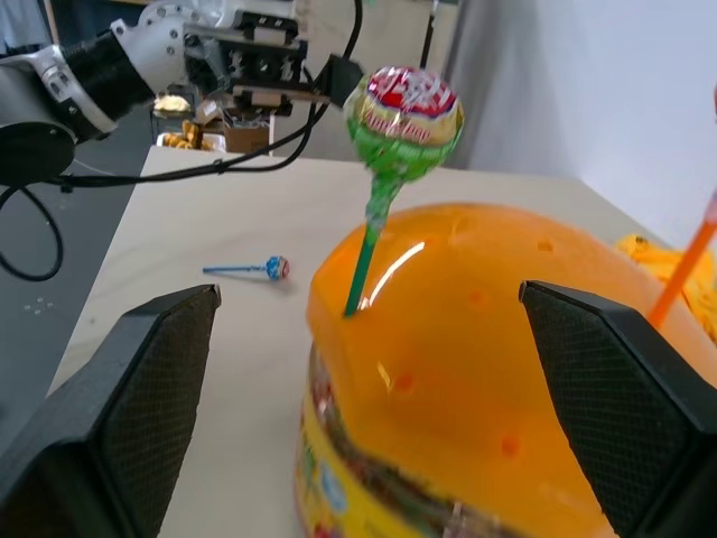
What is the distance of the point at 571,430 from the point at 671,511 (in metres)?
0.023

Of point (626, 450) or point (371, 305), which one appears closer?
point (626, 450)

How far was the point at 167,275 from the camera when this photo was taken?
40.1 cm

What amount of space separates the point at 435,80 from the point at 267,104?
176mm

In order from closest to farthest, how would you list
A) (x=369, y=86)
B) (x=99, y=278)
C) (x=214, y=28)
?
(x=369, y=86) < (x=214, y=28) < (x=99, y=278)

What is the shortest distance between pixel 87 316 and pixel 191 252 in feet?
0.366

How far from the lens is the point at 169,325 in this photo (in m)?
0.076

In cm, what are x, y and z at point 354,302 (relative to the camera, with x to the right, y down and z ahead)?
(0.1, 1.1, 14.7)

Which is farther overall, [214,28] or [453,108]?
[214,28]

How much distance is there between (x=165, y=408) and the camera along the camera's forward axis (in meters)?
0.072

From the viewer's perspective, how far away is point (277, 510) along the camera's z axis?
246 millimetres

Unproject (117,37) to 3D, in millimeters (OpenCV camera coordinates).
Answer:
(-156, -153, 289)

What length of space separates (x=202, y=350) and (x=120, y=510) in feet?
0.118

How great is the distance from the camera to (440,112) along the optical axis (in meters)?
0.131

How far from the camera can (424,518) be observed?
13.4 centimetres

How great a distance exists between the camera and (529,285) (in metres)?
0.104

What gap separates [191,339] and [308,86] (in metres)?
0.241

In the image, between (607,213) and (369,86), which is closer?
(369,86)

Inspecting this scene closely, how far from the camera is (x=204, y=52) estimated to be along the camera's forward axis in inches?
10.71

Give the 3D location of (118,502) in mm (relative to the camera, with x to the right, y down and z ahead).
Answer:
(-32, 32, 60)

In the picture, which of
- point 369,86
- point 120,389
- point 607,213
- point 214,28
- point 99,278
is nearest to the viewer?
point 120,389

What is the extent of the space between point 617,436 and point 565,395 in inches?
0.63

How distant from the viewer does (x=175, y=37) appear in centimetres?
28.8
